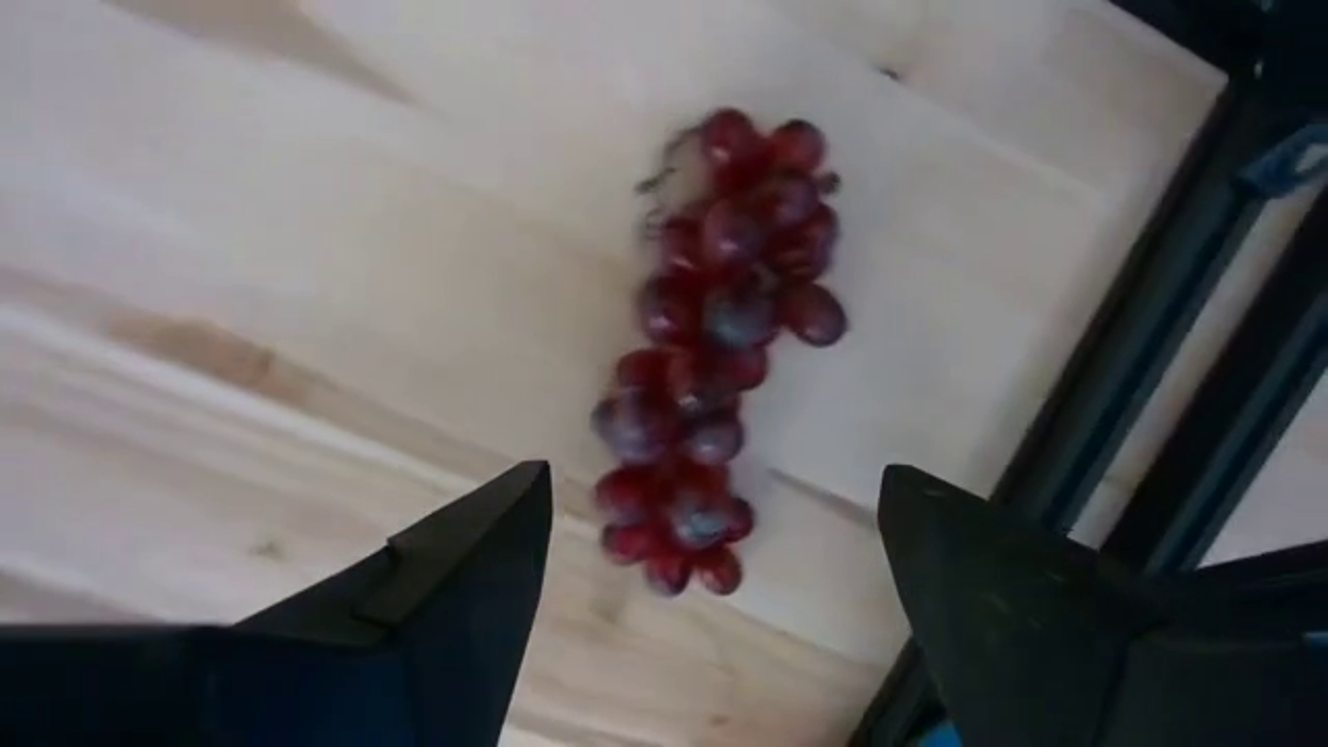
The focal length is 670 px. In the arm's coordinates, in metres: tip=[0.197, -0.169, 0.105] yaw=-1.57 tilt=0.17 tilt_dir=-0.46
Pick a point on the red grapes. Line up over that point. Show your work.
Red grapes: pixel (712, 341)
Going straight down, the gripper lands at: (689, 402)
Gap right in the image ≈ 0.006 m
Gap up in the image ≈ 0.015 m
Image right, in the arm's axes = (cos(yaw), sin(yaw)) = (cos(-1.57), sin(-1.57)) = (0.001, -1.000)
Image up, in the arm's axes = (-sin(yaw), cos(yaw)) = (1.000, 0.001)
Move = gap right × image right + gap up × image up = 0.006 × (0.001, -1.000) + 0.015 × (1.000, 0.001) = (0.015, -0.006) m
Target = tip + move = (0.197, -0.169) + (0.015, -0.006) = (0.212, -0.175) m
Length of the move = √(0.015² + (-0.006)²) = 0.016 m
Lined up before moving (within 0.02 m)? 0.016 < 0.02, so yes
